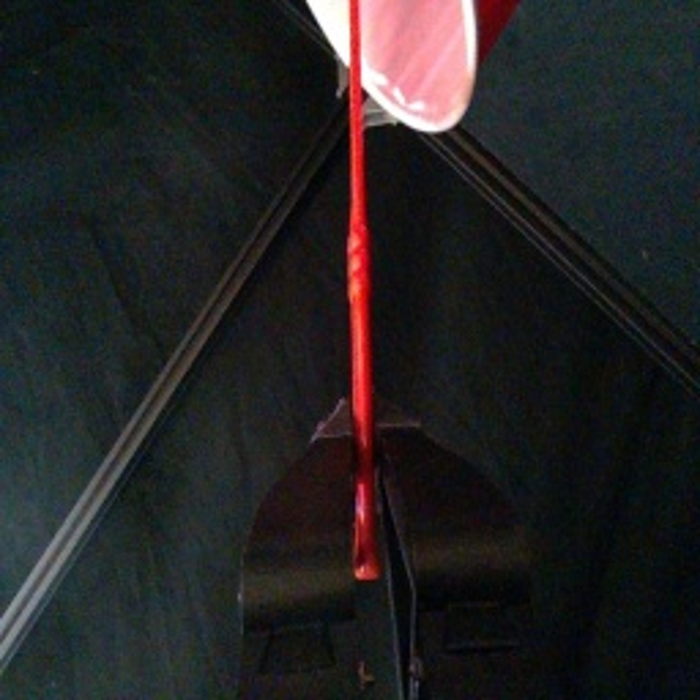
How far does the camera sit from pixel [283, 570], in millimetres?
70mm

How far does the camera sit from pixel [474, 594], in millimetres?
70mm

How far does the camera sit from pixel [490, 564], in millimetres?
71mm

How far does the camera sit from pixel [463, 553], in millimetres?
71mm

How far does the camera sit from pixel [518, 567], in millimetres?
71mm

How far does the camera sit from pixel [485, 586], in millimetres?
70mm

